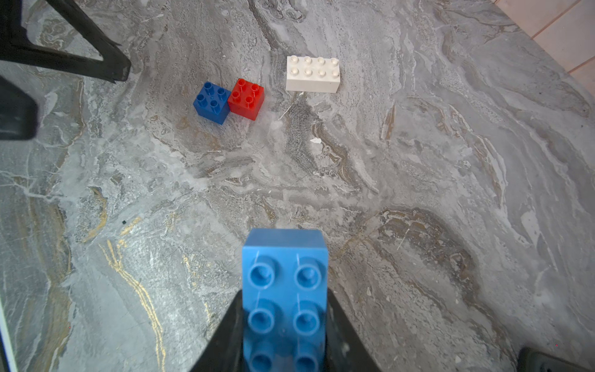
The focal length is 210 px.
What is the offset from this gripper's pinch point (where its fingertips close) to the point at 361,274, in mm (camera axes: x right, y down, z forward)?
(76, 35, 114)

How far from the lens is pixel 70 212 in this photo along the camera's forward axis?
210 millimetres

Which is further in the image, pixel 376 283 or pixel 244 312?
pixel 376 283

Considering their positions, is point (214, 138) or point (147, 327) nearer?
point (147, 327)

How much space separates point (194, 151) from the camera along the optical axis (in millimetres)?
235

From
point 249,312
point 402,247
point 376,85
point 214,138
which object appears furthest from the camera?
point 376,85

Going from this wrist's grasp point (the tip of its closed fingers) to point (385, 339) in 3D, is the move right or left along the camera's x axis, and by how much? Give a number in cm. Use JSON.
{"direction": "right", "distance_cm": 9.3}

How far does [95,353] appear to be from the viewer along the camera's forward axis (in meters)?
0.180

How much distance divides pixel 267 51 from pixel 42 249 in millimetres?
317

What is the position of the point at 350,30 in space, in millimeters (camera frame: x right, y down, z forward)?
(92, -204, 297)

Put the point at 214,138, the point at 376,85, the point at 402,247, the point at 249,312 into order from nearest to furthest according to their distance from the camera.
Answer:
1. the point at 249,312
2. the point at 402,247
3. the point at 214,138
4. the point at 376,85

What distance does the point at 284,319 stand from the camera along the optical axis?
3.16 inches

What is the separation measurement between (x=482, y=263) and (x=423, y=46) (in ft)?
0.890

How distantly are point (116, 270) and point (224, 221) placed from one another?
4.24 inches

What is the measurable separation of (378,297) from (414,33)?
337 mm

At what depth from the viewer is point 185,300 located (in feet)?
0.639

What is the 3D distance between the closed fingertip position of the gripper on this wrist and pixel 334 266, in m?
0.128

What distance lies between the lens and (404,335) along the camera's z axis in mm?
197

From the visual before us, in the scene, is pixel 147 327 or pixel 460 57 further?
pixel 460 57

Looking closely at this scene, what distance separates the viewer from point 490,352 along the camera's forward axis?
0.197 meters

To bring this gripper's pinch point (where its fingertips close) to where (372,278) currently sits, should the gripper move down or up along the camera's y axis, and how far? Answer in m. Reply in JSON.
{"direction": "down", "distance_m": 0.038}

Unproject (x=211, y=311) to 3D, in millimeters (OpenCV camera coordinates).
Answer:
(-69, 111, 194)

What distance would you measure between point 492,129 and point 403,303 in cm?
23.6

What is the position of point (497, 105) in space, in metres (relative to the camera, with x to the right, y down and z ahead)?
(0.281, -0.096, 0.275)

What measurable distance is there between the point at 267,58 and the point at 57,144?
25.8 cm

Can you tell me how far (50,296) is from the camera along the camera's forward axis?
19.0cm

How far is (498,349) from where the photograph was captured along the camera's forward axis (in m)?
0.198
